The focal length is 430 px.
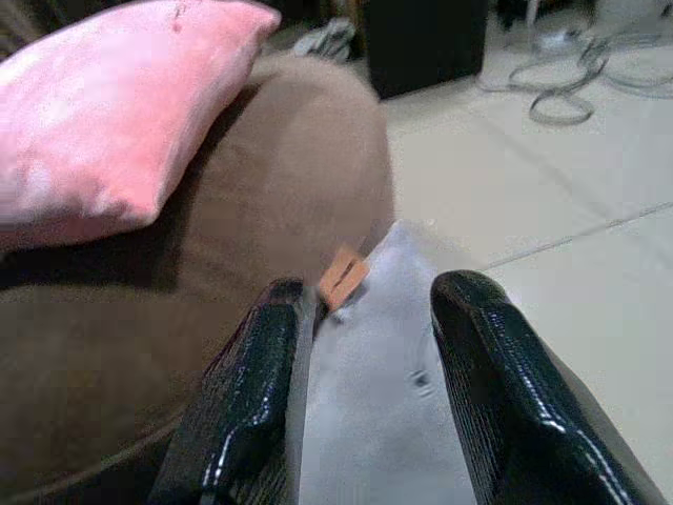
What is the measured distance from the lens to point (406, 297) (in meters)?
0.351

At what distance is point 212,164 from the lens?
43.9 centimetres

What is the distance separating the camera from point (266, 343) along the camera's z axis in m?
0.068

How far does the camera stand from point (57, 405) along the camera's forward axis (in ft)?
1.022

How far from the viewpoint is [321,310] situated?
0.360 m

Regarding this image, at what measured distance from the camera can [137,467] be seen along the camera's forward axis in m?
0.316

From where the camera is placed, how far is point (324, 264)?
0.380 metres

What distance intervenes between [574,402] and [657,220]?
3.255ft

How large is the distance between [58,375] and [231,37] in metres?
0.375

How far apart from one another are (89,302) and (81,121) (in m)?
0.143

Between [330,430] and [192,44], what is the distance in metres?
0.379

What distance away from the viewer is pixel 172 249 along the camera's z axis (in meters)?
0.372

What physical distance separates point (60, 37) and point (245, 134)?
0.637 ft

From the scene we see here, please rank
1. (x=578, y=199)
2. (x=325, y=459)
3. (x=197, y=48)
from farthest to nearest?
(x=578, y=199) → (x=197, y=48) → (x=325, y=459)

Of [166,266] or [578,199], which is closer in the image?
[166,266]

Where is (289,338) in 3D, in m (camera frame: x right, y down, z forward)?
(-0.008, 0.013, 0.069)

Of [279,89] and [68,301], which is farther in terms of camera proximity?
[279,89]

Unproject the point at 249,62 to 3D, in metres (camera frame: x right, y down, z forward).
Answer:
(-0.106, -0.228, 0.513)

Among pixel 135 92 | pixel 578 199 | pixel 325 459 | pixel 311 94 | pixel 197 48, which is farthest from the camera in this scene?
pixel 578 199

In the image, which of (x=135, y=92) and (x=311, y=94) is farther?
(x=311, y=94)

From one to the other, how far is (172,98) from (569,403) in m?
0.391

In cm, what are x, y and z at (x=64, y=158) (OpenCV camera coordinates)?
(-19.1, -6.7, 29.9)

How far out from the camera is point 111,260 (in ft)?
1.223
